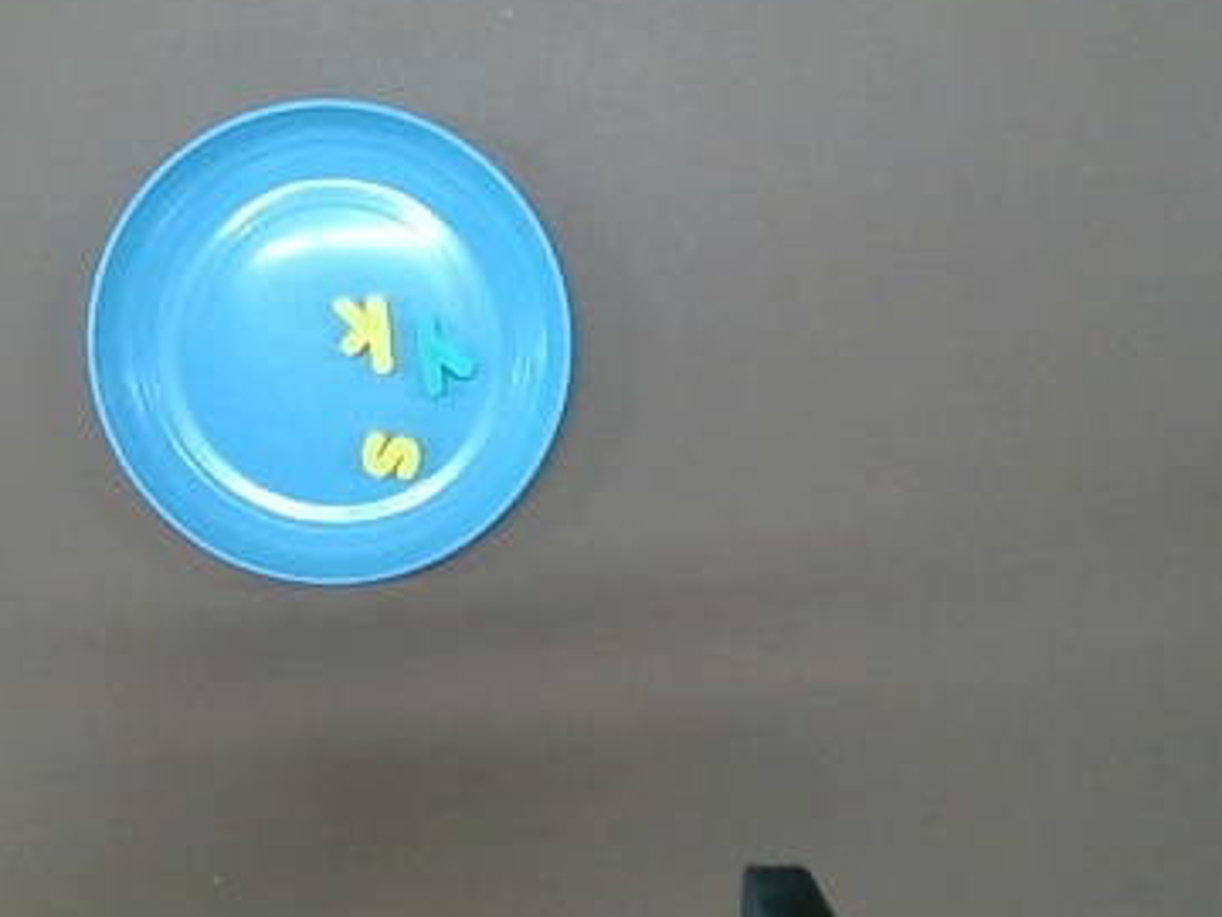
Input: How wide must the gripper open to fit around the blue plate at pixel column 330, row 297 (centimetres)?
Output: Around 19.7 centimeters, I'd say.
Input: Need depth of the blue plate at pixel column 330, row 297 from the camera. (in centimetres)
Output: 55.0 centimeters, roughly.
